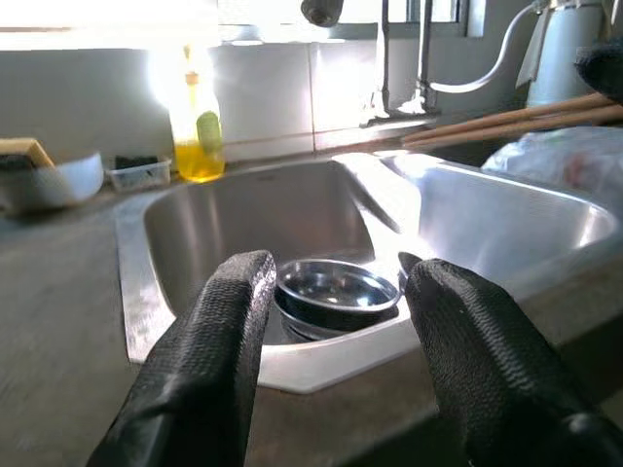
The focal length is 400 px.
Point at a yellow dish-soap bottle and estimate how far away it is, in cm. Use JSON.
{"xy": [196, 116], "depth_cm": 56.8}
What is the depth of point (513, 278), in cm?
27.3
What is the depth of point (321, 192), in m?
0.695
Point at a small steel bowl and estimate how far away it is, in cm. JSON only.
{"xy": [329, 294], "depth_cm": 54.8}
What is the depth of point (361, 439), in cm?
16.0
